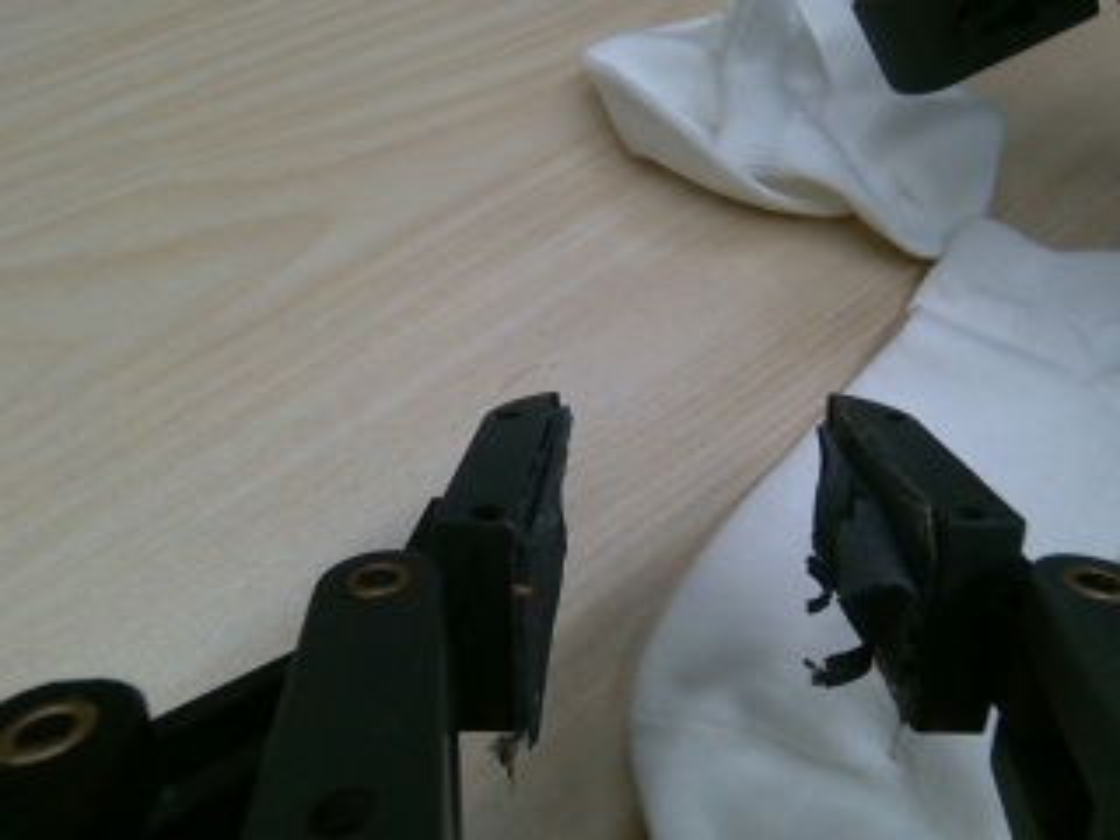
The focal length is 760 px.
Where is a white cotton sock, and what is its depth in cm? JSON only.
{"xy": [747, 96], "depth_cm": 18.7}
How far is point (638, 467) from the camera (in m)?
0.142
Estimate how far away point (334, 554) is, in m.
0.125
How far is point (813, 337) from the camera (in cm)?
16.5
